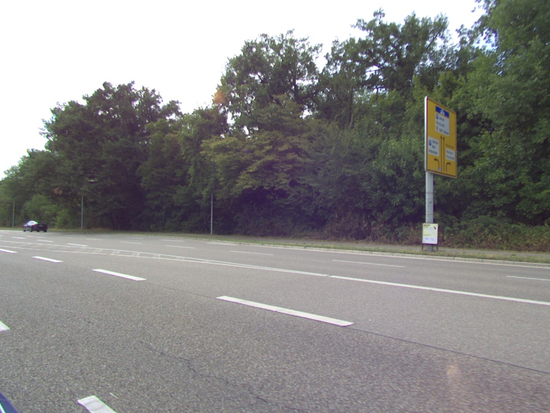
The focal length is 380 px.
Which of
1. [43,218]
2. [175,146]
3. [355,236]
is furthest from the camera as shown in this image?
[43,218]

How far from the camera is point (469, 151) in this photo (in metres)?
22.7

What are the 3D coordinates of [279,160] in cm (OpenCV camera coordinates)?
(43, -362, 3098)

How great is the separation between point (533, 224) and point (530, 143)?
5125mm

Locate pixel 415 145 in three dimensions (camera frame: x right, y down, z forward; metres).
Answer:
(8.28, -3.51, 22.05)

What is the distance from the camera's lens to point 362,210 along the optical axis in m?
24.9

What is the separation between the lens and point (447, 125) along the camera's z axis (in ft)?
56.1

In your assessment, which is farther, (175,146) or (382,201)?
(175,146)

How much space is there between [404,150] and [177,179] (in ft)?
93.7

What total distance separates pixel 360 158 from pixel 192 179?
78.6 feet

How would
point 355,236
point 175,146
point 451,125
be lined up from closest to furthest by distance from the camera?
point 451,125 → point 355,236 → point 175,146

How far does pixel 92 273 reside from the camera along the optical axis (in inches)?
438

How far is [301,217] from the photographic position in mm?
29634

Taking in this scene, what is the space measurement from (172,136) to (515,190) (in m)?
33.0

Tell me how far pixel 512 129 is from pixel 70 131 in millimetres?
46092

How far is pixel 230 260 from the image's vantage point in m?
14.7

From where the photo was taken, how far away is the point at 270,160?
27.6 meters

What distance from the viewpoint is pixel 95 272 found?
11.3 meters

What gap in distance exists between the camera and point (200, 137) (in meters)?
34.6

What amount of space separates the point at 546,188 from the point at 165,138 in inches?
1378

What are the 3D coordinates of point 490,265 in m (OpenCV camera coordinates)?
(7.20, 1.91, 12.35)

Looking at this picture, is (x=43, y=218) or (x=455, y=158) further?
(x=43, y=218)

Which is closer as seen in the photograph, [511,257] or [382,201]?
[511,257]
